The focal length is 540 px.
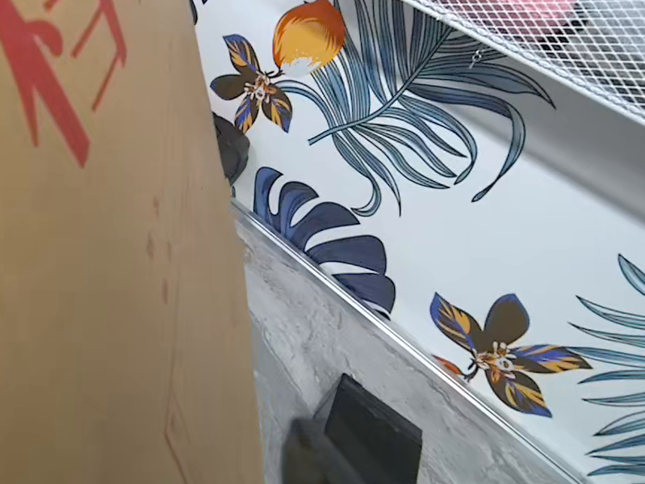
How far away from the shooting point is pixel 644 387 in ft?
2.045

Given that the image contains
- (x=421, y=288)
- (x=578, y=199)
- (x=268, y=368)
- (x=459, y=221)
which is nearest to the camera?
(x=268, y=368)

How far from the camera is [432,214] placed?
0.629 m

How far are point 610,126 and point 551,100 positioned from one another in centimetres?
4.4

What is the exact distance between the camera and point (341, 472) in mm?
89

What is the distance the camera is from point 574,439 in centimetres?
67.3

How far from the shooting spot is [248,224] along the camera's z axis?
66.4 centimetres

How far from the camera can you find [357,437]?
1.557 ft

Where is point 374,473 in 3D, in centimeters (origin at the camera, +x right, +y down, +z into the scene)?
(2.8, 15.3, 46.1)

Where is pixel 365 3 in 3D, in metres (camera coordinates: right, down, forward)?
(0.042, -0.223, 0.562)

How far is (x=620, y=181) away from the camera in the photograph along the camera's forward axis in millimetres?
556

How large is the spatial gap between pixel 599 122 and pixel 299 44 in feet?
0.886

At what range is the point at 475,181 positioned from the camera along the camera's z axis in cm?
59.9

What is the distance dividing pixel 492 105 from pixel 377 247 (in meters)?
0.187

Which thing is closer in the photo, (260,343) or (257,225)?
(260,343)

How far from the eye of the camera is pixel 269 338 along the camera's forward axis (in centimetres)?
55.7

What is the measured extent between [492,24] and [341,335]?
323 mm

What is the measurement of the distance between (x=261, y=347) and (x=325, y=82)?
10.70 inches

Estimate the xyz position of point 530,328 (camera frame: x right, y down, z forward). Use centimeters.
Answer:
(18.5, 7.0, 64.2)

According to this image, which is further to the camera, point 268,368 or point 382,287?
point 382,287

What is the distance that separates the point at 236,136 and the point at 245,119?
3.9cm

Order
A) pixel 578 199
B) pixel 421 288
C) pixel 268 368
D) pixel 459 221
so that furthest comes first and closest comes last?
pixel 421 288
pixel 459 221
pixel 578 199
pixel 268 368
